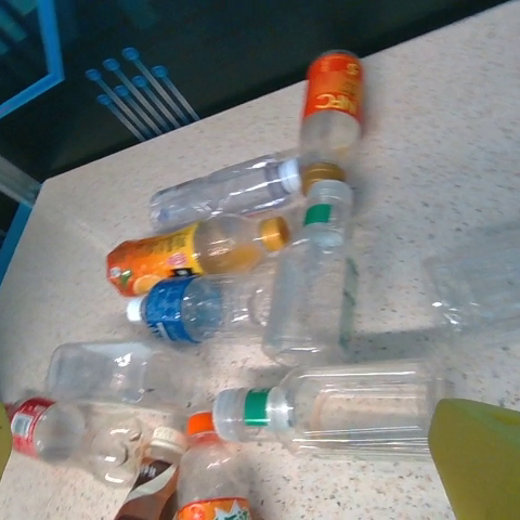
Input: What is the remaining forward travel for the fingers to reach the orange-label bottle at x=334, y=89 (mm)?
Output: About 371 millimetres
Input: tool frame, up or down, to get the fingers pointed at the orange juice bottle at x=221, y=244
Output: Down
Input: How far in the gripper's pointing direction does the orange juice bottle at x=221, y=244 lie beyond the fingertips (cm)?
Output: About 30.5 centimetres
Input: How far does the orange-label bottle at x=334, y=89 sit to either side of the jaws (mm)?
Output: Right by 115 millimetres
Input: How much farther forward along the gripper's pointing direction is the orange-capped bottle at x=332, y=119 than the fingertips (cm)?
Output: About 34.7 centimetres
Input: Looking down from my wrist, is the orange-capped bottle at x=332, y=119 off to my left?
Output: No
